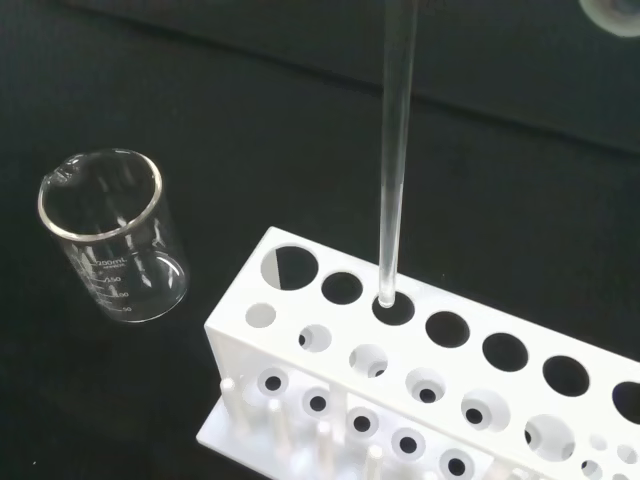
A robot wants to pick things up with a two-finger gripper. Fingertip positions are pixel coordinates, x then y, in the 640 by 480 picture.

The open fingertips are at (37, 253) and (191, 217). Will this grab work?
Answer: Yes

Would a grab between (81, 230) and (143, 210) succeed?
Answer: No

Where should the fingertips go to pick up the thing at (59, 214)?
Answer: [[37, 248], [183, 194]]

